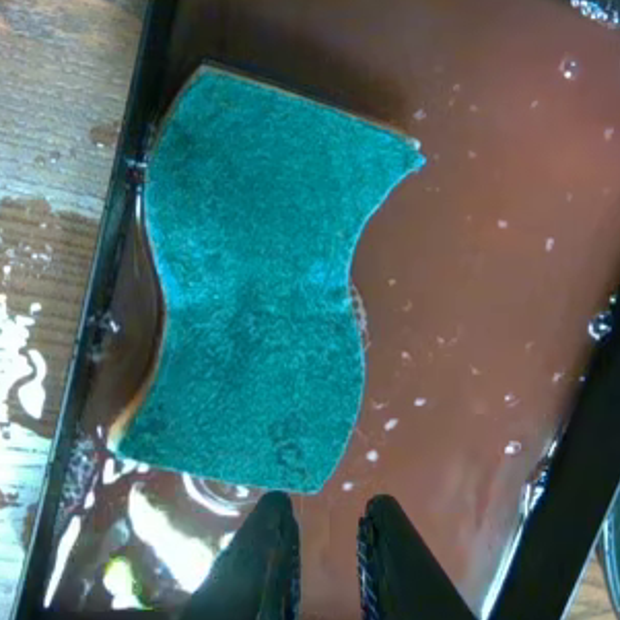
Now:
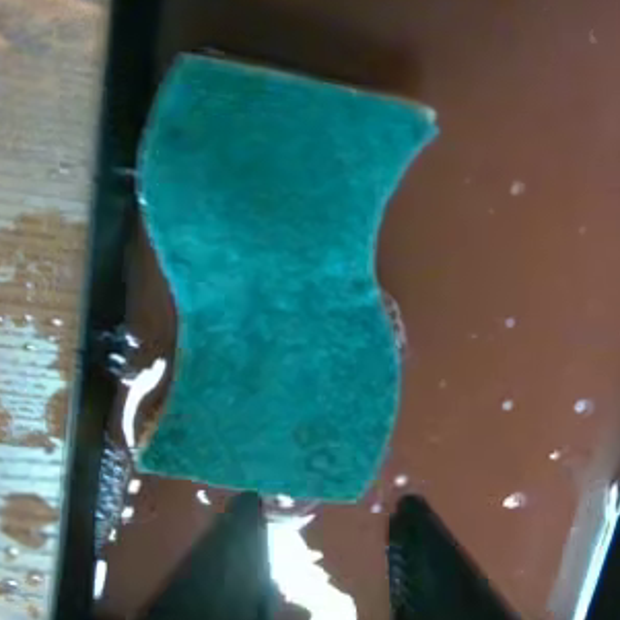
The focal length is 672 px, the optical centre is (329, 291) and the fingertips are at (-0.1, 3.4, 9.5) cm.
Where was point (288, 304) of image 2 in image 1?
[277, 307]
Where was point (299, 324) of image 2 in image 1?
[284, 326]
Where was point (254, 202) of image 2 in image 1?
[254, 211]
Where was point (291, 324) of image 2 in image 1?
[277, 326]
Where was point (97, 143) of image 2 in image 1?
[108, 139]
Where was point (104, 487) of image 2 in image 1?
[69, 475]
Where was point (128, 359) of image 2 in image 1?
[108, 348]
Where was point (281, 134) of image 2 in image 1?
[285, 151]
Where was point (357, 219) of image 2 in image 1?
[342, 233]
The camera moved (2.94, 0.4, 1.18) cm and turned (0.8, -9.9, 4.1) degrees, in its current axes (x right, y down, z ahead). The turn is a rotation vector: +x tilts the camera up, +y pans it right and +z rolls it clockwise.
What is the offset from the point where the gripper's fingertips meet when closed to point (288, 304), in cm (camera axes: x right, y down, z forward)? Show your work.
Same point in image 1: (277, 307)
Lens distortion: small
Without the rotation = (277, 307) rotated by (-0.8, 9.9, -4.1) degrees = (395, 316)
Disparity in x = 395 - 288 = 107 px
Pixels from centre = 395 - 329 = 66 px
Depth = (focal length * move right - pixels from centre * move ahead) / disparity = (672 * 2.94 - 66 * 1.18) / 107 = (1975.68 - 77.88) / 107 = 1897.8 / 107 = 17.7 cm
Right of the camera = (x - centre x) * depth / focal length = (288 - 329) * 17.7 / 672 = -1.1 cm
Down from the camera = (y - centre y) * depth / focal length = (304 - 291) * 17.7 / 672 = 0.3 cm
From the fingertips = (right, down, depth) - fingertips = (-1.1, 0.3, 17.7) - (-0.1, 3.4, 9.5) = (-1.0, -3.1, 8.2) cm
Between the fingers? no
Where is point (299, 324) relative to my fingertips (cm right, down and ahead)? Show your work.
Same point in image 1: (284, 326)
Lens distortion: small
Without the rotation = (284, 326) rotated by (-0.8, 9.9, -4.1) degrees = (403, 335)
Disparity in x = 403 - 299 = 104 px
Pixels from centre = 403 - 329 = 74 px
Depth = (focal length * move right - pixels from centre * move ahead) / disparity = (672 * 2.94 - 74 * 1.18) / 104 = (1975.68 - 87.32) / 104 = 1888.36 / 104 = 18.2 cm
Right of the camera = (x - centre x) * depth / focal length = (299 - 329) * 18.2 / 672 = -0.8 cm
Down from the camera = (y - centre y) * depth / focal length = (324 - 291) * 18.2 / 672 = 0.9 cm
From the fingertips = (right, down, depth) - fingertips = (-0.8, 0.9, 18.2) - (-0.1, 3.4, 9.5) = (-0.7, -2.5, 8.7) cm
Between the fingers? no
